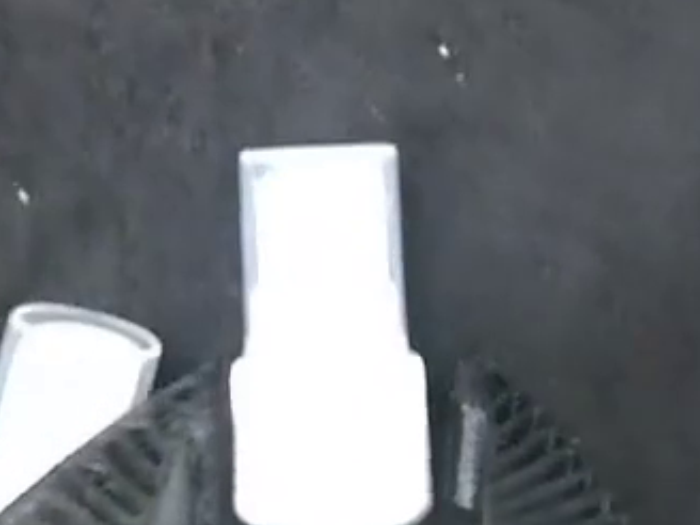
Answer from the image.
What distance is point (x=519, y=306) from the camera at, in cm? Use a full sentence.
Relative to the camera, point (x=519, y=306) sits at a depth of 11.7 cm.
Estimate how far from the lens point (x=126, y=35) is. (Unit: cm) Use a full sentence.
From where the picture was taken, point (x=126, y=35) is about 11.1 cm away.
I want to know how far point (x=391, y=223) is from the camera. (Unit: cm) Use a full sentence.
The distance from the camera to point (x=391, y=223) comes out to 10.8 cm.
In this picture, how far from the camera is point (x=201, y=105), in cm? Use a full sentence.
In camera coordinates, point (x=201, y=105) has a depth of 11.2 cm.
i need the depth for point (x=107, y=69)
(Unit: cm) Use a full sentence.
The estimated depth of point (x=107, y=69) from the camera is 11.1 cm.
